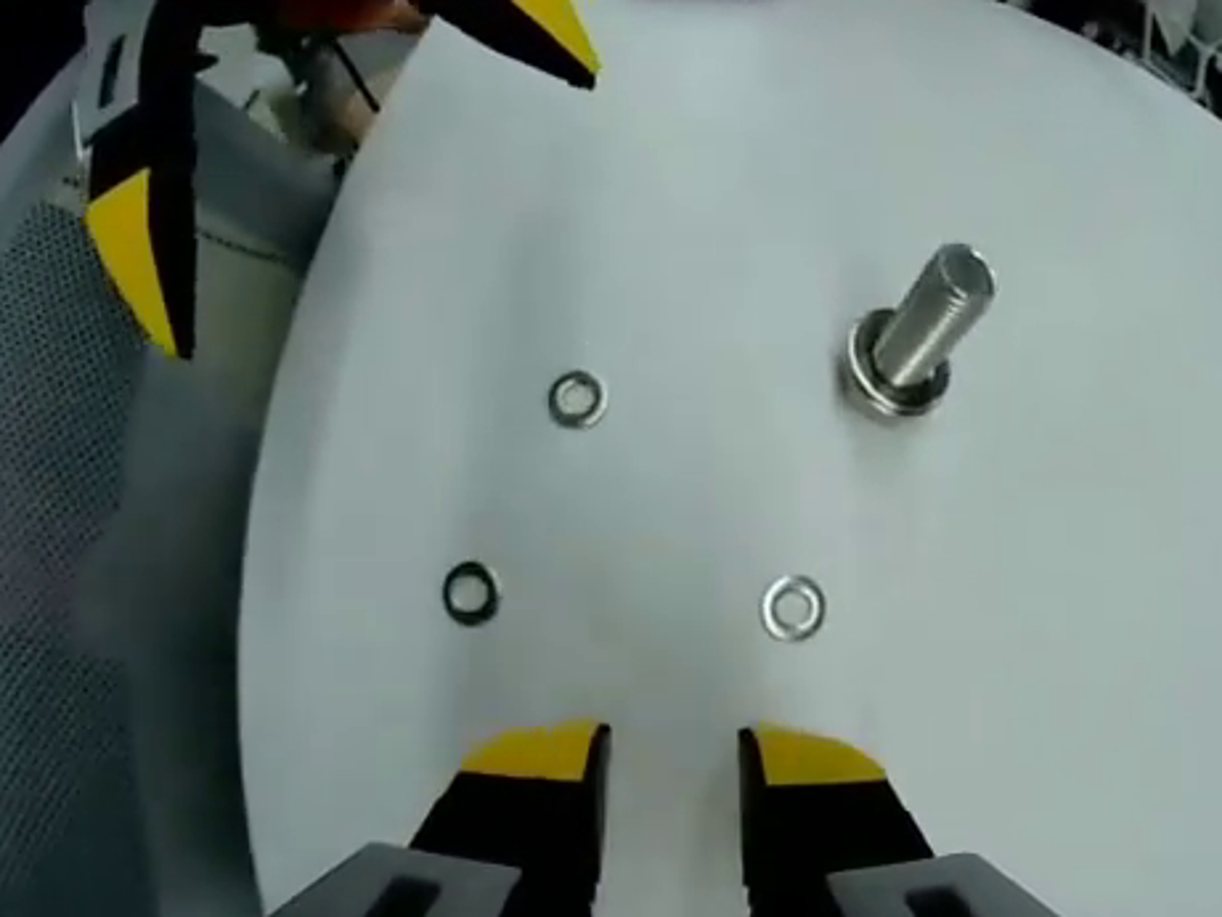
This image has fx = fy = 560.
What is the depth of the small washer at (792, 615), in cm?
17.0
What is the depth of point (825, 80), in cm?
22.1
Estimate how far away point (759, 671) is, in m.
0.155
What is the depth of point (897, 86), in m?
0.222
